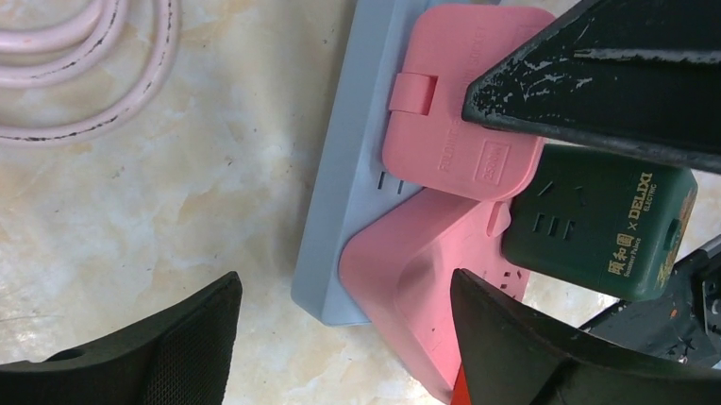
Prompt: If this image were projected onto a thin translucent screen, which side of the strip at x=347, y=189 would the dark green socket cube at x=602, y=227 seem to be on, left or right, to someone standing beside the projector?
Response: right

Prompt: Which direction word would mislead someone about where the dark green socket cube at x=602, y=227 is relative to the strip at x=347, y=189, left or right?
Response: left

